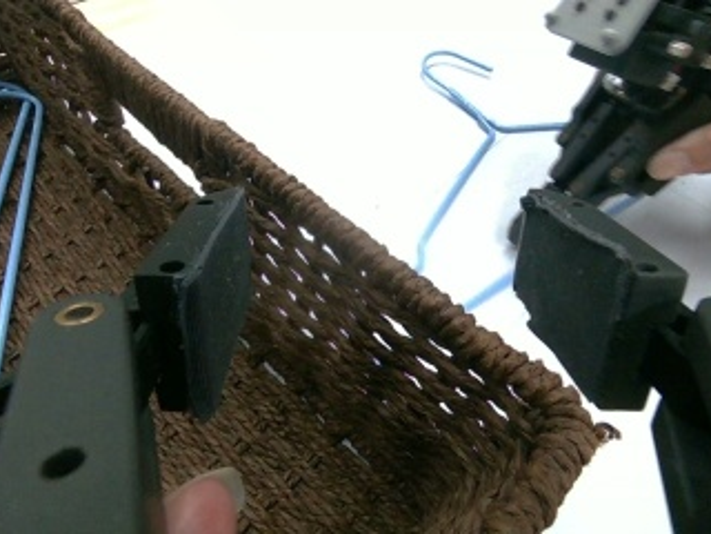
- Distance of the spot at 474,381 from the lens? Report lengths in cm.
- The camera is 12.7cm from the spot at 474,381.
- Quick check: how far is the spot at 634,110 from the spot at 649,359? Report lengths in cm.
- Roughly 20.8cm.
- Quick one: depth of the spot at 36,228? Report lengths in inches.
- Approximately 10.4in.
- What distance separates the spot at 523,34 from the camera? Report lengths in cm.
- The spot at 523,34 sits about 46.3cm away.
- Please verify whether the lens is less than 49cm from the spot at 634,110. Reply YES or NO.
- YES.
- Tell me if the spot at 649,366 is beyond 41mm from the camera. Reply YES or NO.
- YES.
